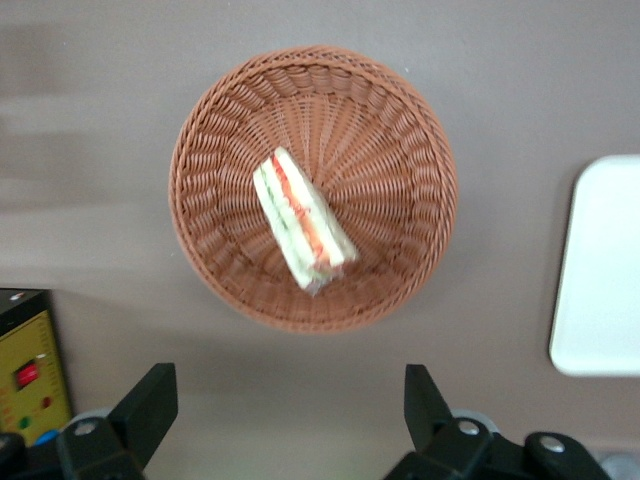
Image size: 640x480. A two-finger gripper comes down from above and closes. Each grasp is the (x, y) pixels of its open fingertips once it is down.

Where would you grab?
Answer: [[280, 270], [336, 210]]

